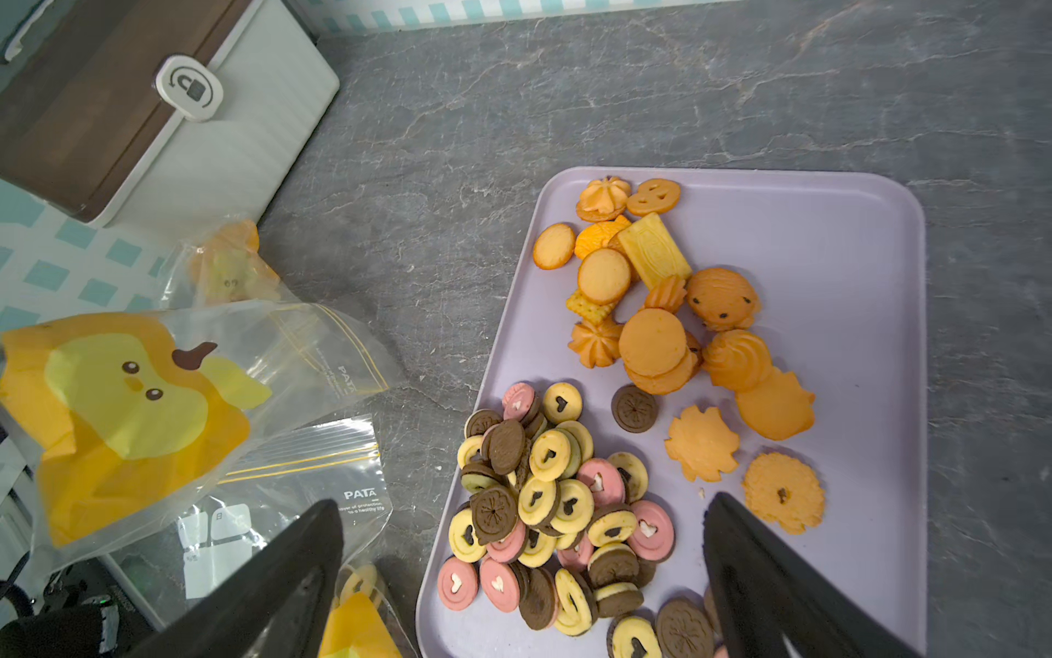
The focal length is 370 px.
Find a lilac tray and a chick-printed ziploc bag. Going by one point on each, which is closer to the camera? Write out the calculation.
Lilac tray: pixel (823, 236), depth: about 26.6 cm
Chick-printed ziploc bag: pixel (140, 398), depth: about 19.8 cm
Compare the depths: 19.8 < 26.6
Answer: chick-printed ziploc bag
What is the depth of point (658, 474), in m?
0.251
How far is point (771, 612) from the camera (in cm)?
7.5
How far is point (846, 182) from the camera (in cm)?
27.0
